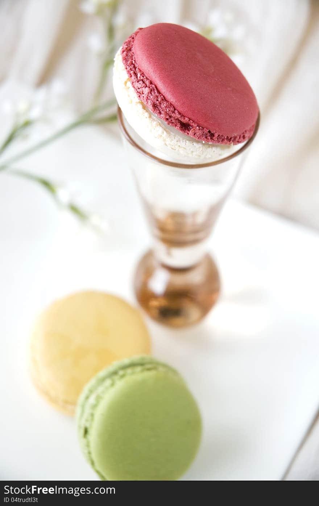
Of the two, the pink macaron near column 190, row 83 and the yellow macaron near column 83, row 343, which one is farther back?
Out of the pink macaron near column 190, row 83 and the yellow macaron near column 83, row 343, the one further from the camera is the yellow macaron.
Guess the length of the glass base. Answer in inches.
The longest visible dimension of the glass base is 1.4 in.
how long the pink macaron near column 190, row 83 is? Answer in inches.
The longest side of the pink macaron near column 190, row 83 is approximately 1.7 in.
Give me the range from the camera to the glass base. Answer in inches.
From the look of it, the glass base is 11.8 in from the camera.
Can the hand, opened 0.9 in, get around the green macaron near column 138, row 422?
No.
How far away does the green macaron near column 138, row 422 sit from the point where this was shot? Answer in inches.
The green macaron near column 138, row 422 is at a depth of 9.6 in.
